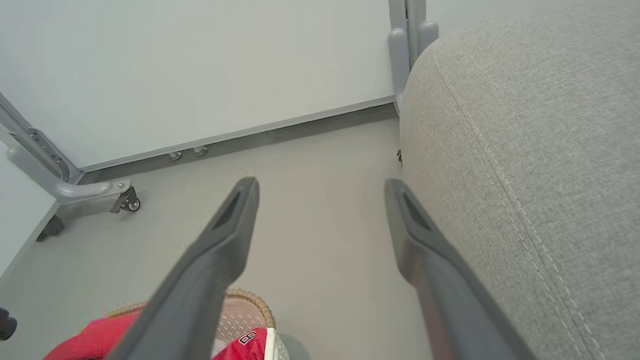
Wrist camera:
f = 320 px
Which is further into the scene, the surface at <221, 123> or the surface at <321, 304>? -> the surface at <221, 123>
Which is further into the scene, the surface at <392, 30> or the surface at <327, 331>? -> the surface at <392, 30>
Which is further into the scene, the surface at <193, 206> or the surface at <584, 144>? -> the surface at <193, 206>
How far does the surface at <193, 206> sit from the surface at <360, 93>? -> 50.1 centimeters
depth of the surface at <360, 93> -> 76.7 centimeters
